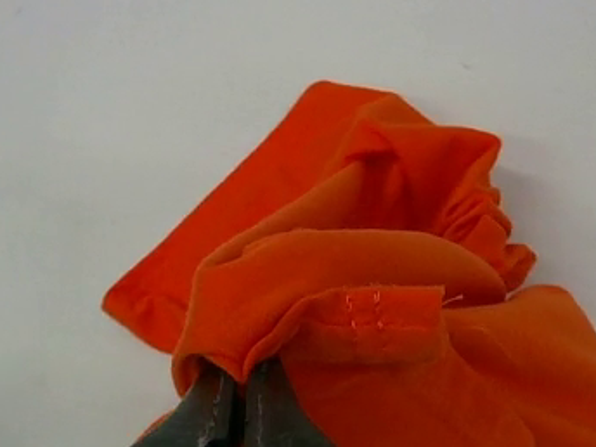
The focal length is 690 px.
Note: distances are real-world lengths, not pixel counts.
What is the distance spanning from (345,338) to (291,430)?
50 mm

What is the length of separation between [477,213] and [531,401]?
0.101 meters

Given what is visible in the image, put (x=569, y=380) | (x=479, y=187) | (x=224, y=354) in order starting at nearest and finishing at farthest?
(x=224, y=354)
(x=569, y=380)
(x=479, y=187)

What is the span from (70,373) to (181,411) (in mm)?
360

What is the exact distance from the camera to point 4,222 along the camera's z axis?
0.489 meters

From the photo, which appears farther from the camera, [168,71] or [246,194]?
[168,71]

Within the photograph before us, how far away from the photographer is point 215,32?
1.571 feet

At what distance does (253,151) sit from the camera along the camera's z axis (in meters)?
0.437

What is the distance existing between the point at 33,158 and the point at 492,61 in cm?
32.2

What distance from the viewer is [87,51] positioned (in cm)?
51.2

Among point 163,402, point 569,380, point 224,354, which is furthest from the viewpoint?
point 163,402

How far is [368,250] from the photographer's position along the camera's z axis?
0.156 metres

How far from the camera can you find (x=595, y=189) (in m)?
0.365

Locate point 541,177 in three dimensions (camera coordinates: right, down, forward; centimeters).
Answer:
(13.1, -2.4, 37.6)

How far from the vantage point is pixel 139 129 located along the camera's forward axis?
1.554 ft

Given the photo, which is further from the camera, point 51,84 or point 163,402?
point 51,84

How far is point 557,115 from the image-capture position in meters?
0.384

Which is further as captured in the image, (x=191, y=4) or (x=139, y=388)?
(x=191, y=4)

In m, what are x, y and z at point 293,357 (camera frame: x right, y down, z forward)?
(-0.001, 0.028, 0.144)

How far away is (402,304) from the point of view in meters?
0.145

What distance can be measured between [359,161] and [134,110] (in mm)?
200

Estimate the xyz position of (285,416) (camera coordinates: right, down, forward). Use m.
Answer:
(-0.002, 0.029, 0.100)

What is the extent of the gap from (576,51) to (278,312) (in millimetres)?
320
